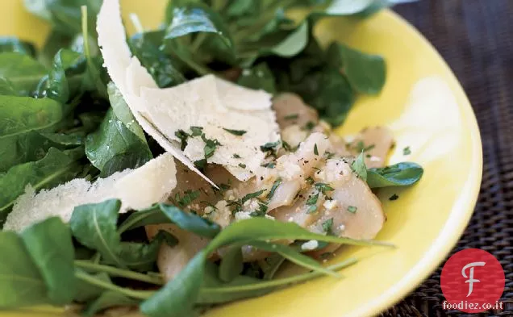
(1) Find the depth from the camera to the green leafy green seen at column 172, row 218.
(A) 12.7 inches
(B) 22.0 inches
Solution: A
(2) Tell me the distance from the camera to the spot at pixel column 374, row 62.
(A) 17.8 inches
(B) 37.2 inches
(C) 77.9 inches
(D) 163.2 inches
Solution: A
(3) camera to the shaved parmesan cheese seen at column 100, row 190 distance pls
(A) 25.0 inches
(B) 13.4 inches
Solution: B
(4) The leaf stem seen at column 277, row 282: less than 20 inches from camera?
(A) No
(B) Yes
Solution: B
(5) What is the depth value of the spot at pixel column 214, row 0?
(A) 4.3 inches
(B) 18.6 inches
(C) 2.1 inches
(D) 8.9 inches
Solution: B
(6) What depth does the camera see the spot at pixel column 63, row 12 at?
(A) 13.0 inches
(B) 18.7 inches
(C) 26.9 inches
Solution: B
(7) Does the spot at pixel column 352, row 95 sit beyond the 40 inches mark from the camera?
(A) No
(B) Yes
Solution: A
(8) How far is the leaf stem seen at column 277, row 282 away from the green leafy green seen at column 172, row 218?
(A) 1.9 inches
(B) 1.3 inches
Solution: A
